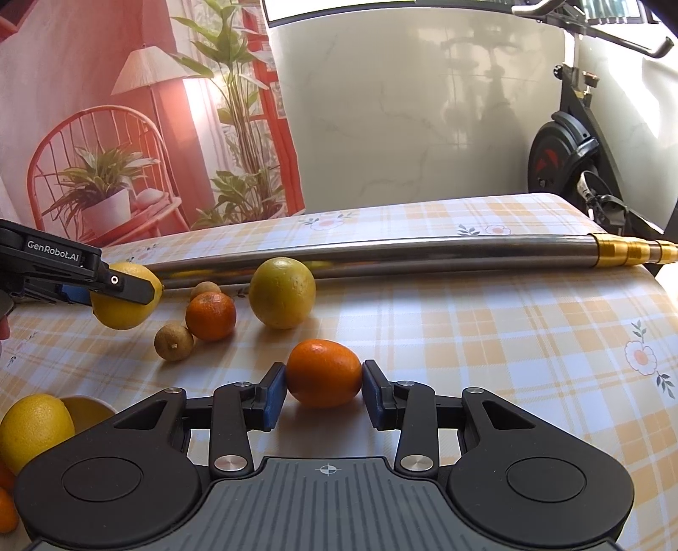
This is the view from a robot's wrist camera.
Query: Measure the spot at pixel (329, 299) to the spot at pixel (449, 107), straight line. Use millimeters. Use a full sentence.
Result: The estimated distance from the spot at pixel (449, 107) to the spot at pixel (329, 299) is 1182 millimeters.
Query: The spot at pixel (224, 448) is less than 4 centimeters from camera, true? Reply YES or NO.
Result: NO.
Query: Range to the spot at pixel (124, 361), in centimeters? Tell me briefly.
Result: The spot at pixel (124, 361) sits 21.7 centimeters from the camera.
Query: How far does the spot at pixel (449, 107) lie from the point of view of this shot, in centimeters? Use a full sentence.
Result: Seen from the camera, the spot at pixel (449, 107) lies at a depth of 101.3 centimeters.
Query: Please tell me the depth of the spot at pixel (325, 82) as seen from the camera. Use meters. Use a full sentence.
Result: Along the camera's viewing axis, the spot at pixel (325, 82) is 1.025 meters out.
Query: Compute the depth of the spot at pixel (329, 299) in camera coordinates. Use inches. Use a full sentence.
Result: The spot at pixel (329, 299) has a depth from the camera of 9.3 inches.
